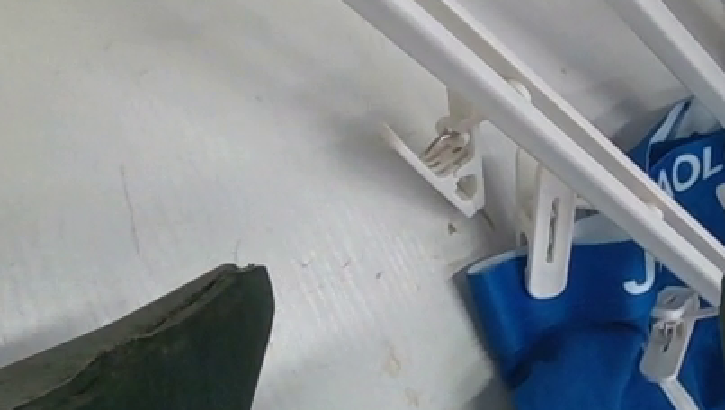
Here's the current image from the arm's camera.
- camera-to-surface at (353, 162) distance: 26.9 cm.
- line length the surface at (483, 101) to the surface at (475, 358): 9.1 cm.
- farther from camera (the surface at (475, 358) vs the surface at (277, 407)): The surface at (475, 358).
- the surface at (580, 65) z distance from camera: 34.6 cm.
